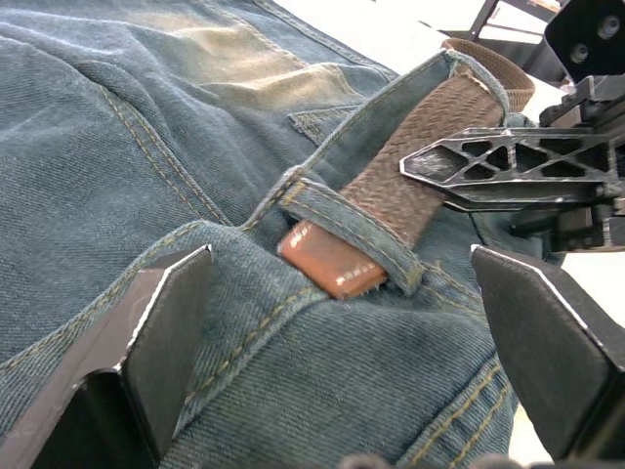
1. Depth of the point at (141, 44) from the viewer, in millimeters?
roughly 220mm
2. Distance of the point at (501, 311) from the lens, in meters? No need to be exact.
roughly 0.09m
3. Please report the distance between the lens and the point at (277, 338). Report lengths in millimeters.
roughly 101mm
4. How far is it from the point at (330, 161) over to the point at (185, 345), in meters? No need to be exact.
roughly 0.11m
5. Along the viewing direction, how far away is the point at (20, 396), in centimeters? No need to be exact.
roughly 9cm
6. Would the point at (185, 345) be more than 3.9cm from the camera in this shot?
yes
